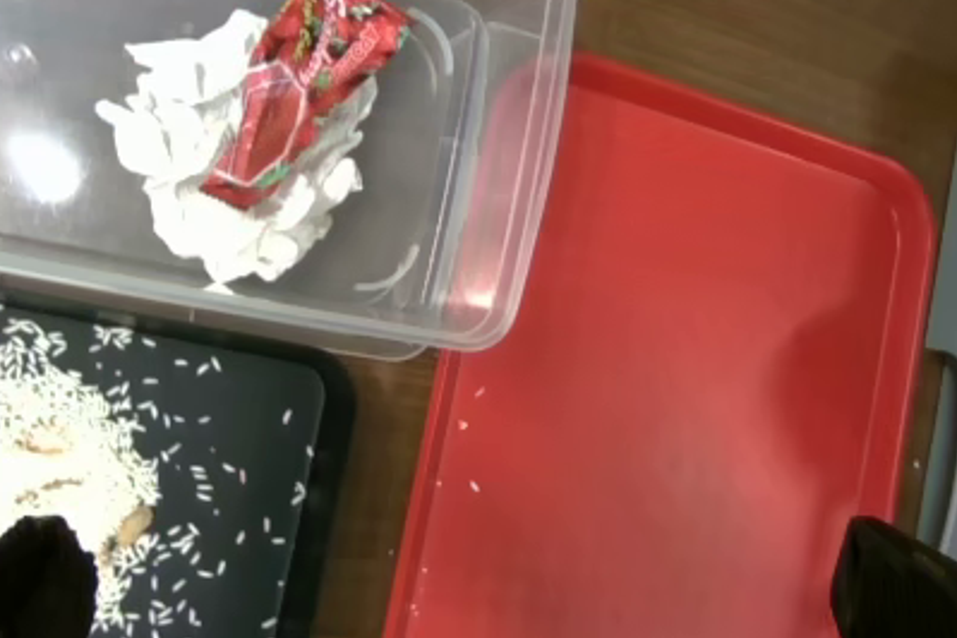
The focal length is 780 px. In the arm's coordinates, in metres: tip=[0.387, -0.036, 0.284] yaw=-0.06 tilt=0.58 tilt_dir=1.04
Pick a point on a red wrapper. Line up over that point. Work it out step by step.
Red wrapper: at (336, 32)
Going straight down, the gripper lands at: (284, 384)
Offset right in the picture ≈ 0.018 m
Offset up in the picture ≈ 0.166 m
Picture right, in the arm's axes = (cos(yaw), sin(yaw)) = (cos(-0.06), sin(-0.06)) = (0.998, -0.060)
Picture up, in the arm's axes = (-sin(yaw), cos(yaw)) = (0.060, 0.998)
Move = offset right * picture right + offset up * picture up = 0.018 * (0.998, -0.060) + 0.166 * (0.060, 0.998) = (0.028, 0.165) m
Target = tip + move = (0.387, -0.036) + (0.028, 0.165) = (0.415, 0.129) m
Length of the move = sqrt(0.028^2 + 0.165^2) = 0.167 m
Lined up to begin with (within 0.02 m)? 0.167 >= 0.02, so no
